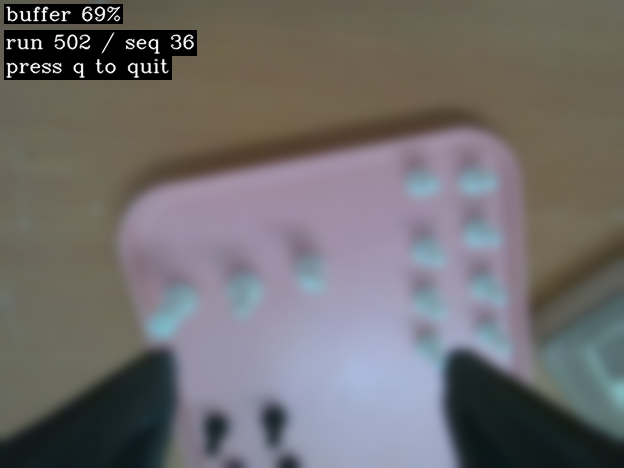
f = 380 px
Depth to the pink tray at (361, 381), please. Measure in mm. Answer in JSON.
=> {"value_mm": 242}
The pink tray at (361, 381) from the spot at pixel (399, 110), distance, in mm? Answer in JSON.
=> {"value_mm": 166}
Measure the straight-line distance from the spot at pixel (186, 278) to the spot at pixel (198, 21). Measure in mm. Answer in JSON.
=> {"value_mm": 137}
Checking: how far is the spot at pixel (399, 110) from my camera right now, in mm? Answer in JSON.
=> {"value_mm": 209}
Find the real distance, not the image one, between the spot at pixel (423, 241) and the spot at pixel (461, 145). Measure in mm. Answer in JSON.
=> {"value_mm": 57}
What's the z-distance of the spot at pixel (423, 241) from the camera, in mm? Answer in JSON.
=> {"value_mm": 221}
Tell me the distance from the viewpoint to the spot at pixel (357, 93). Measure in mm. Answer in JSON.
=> {"value_mm": 206}
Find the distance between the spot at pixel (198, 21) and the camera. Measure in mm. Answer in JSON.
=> {"value_mm": 193}
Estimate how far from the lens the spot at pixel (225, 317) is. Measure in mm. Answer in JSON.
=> {"value_mm": 227}
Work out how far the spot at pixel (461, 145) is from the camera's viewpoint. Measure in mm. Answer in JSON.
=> {"value_mm": 211}
